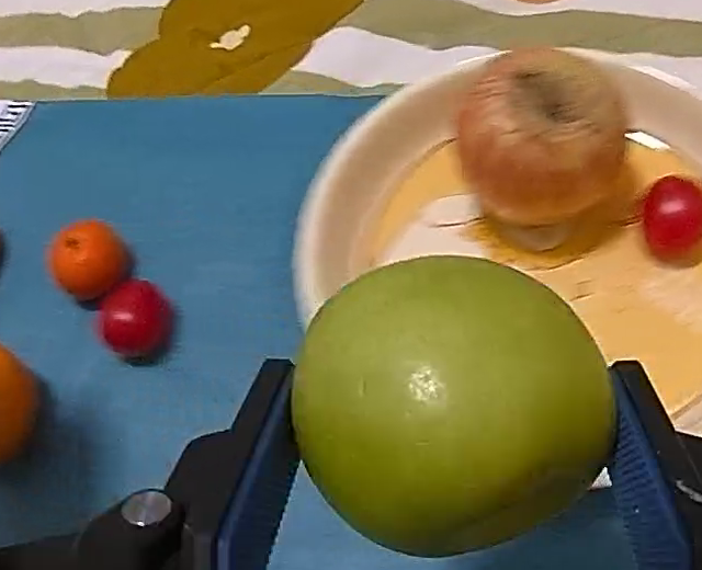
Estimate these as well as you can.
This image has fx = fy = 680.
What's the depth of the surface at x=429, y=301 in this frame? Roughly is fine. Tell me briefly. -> The surface at x=429, y=301 sits about 100 millimeters away.
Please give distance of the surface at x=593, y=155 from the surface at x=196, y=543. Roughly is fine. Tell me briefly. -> About 200 millimeters apart.
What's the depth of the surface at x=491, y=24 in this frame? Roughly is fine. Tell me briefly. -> 633 millimeters.
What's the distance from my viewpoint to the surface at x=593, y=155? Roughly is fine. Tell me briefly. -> About 228 millimeters from the camera.
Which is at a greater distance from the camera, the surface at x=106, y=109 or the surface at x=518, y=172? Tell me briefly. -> The surface at x=106, y=109 is further.
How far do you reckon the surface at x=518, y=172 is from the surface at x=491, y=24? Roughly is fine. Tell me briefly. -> Around 465 millimeters.
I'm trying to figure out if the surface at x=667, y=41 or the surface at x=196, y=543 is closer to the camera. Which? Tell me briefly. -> The surface at x=196, y=543.
